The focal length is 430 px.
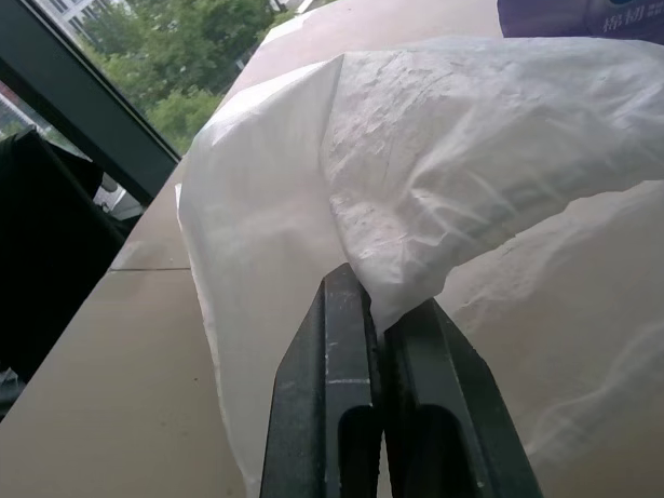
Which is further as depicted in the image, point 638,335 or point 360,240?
point 638,335

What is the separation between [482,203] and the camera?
0.227ft

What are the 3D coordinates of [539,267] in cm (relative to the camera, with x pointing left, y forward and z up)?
(-7.8, 16.0, -0.7)

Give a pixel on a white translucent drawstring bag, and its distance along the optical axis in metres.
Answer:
(459, 153), 0.076 metres

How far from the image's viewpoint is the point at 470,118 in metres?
0.081

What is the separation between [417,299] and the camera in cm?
6.9

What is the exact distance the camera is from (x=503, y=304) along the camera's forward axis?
157 mm

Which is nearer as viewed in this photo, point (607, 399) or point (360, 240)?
point (360, 240)

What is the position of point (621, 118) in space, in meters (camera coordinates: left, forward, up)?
(-0.049, 0.071, 0.022)

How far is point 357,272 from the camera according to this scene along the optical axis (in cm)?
7.4

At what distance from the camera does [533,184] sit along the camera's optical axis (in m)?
0.068

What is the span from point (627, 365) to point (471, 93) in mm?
98

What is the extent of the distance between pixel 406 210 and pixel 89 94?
0.988 m

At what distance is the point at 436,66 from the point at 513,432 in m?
0.078

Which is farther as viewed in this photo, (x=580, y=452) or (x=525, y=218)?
(x=580, y=452)

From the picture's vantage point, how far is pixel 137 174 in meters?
0.910

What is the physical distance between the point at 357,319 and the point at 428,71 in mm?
62

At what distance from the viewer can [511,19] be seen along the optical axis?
0.218 m
